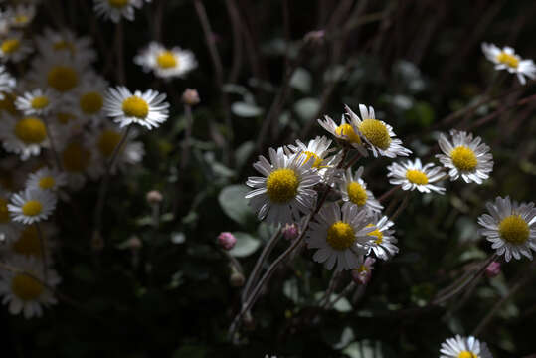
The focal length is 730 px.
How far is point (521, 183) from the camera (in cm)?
39.3
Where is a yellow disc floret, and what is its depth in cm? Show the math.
Position in the image: (282, 185)
Endpoints: (274, 202), (289, 169)
Size in the image = √((289 − 274)² + (202 − 169)²) = 36 px
Physical size ≈ 1.1 cm
Distance = focal length × physical size / size in the image = 730 × 1.1 / 36 = 22.3 cm
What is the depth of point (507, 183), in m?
0.39
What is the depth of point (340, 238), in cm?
22.4
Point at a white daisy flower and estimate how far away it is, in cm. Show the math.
Position in the image: (282, 187)
Endpoints: (267, 221), (300, 152)
Size in the image = √((300 − 267)² + (221 − 152)²) = 76 px
Physical size ≈ 2.3 cm
Distance = focal length × physical size / size in the image = 730 × 2.3 / 76 = 22.1 cm
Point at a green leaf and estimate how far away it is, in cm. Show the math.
Position in the image: (236, 203)
Endpoints: (227, 186), (245, 223)
Size in the image = √((245 − 227)² + (223 − 186)²) = 41 px
Physical size ≈ 1.7 cm
Distance = focal length × physical size / size in the image = 730 × 1.7 / 41 = 30.3 cm
